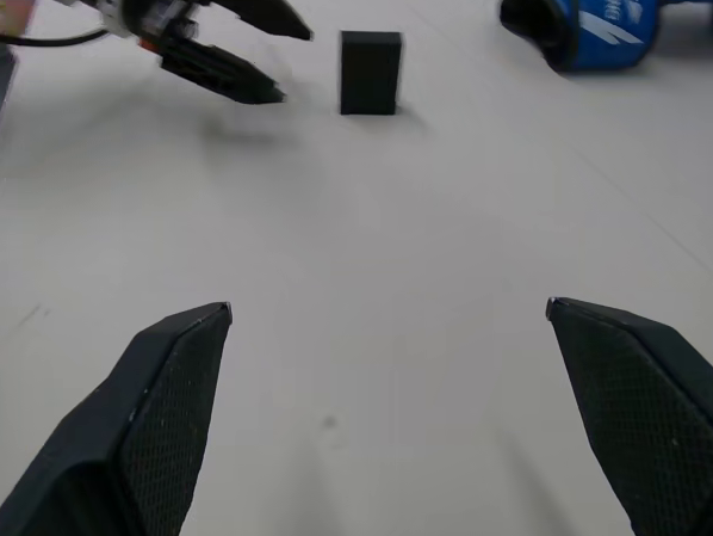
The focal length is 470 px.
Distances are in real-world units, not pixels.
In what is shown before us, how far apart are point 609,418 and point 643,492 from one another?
12 mm

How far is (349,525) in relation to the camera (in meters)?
0.165

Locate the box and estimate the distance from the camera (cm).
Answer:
(369, 72), 32.0 cm

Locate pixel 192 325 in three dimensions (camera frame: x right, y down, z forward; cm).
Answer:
(-2.9, 1.0, 8.2)

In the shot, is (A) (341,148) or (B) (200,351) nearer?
(B) (200,351)

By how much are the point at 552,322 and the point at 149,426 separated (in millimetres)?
83

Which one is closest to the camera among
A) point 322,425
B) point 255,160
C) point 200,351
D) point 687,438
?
point 687,438

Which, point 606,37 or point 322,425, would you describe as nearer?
point 322,425

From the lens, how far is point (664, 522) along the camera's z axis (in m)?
0.067

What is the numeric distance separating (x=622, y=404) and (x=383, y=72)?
29.1cm

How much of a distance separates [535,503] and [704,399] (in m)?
0.112

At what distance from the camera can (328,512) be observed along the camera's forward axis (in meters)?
0.167

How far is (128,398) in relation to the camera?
6.2 centimetres

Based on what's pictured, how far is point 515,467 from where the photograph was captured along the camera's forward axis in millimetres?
166

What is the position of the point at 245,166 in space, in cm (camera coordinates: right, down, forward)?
(-7.2, -6.5, 30.2)

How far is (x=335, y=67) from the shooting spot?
0.389 metres

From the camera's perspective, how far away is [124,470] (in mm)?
56

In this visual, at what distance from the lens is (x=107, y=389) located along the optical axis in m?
0.064
